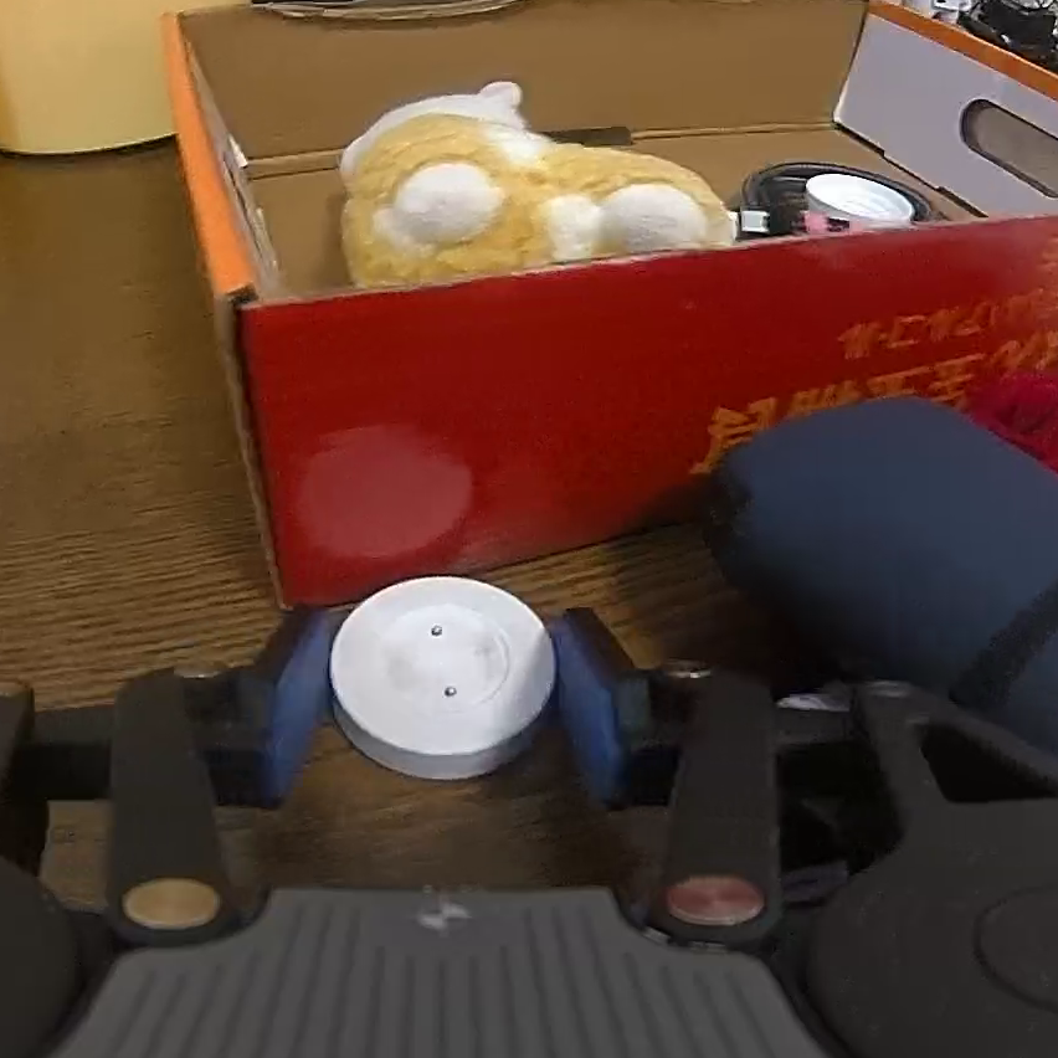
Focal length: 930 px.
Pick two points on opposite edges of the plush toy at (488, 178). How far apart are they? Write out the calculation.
True size ≈ 8.1 cm
Edge pixels: (346, 196), (657, 157)
Apparent size = √((657 − 346)² + (196 − 157)²) = 313 px
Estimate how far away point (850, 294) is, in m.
0.17
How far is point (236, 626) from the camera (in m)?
0.18
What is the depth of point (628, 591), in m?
0.19
